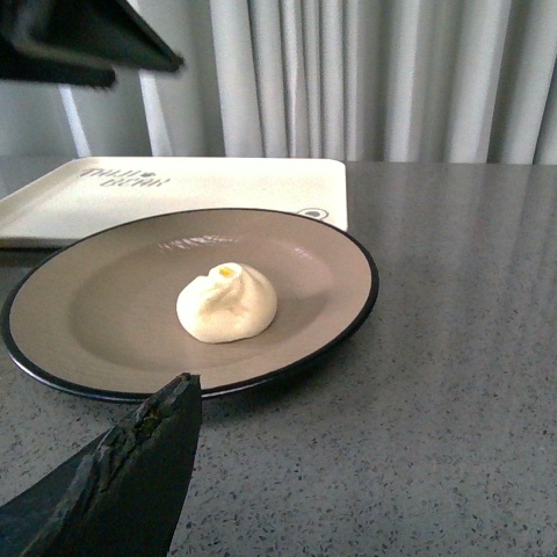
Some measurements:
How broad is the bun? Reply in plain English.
The estimated width of the bun is 0.060 m.
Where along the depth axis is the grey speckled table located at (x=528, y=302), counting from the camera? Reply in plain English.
The distance between the lens and the grey speckled table is 0.367 m.
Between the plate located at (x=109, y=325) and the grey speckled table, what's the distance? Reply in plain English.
Measured in 3D, the distance from the plate to the grey speckled table is 0.306 m.
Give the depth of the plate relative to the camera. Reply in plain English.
Along the camera's viewing axis, the plate is 0.293 m out.
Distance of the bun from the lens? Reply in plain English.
The bun lies at roughly 0.263 m from the camera.
